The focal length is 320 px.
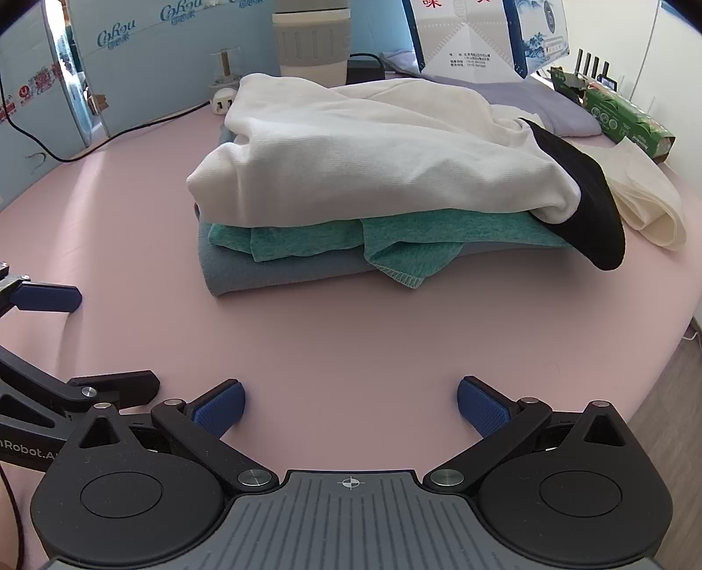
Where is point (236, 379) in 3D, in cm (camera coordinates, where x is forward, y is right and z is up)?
(14.0, -5.3, -3.6)

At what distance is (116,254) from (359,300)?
0.607 ft

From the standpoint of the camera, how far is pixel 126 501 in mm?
41

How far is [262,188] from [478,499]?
0.401 feet

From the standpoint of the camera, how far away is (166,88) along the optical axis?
0.313m

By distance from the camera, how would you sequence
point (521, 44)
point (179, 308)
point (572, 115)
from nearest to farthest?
point (179, 308), point (521, 44), point (572, 115)

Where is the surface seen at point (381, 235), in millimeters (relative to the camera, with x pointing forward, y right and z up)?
(147, 13, 30)

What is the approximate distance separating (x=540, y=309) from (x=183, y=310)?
0.688 feet

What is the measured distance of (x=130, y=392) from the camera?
0.124 metres

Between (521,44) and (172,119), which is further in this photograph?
(172,119)

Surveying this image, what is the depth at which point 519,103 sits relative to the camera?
0.302 meters

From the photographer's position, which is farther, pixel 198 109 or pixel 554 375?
pixel 198 109

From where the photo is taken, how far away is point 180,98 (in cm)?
33.5

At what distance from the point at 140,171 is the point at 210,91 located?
129 mm

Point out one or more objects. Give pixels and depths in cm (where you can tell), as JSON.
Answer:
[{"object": "green pack", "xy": [627, 118]}, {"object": "black sock", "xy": [583, 219], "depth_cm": 13.7}, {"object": "white box", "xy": [474, 39], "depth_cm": 27.0}, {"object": "white garment", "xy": [351, 148], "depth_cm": 12.0}, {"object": "cream cloth", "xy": [649, 205]}]

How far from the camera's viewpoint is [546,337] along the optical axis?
0.163 metres

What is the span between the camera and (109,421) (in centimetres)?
6.6

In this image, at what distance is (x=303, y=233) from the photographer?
155mm
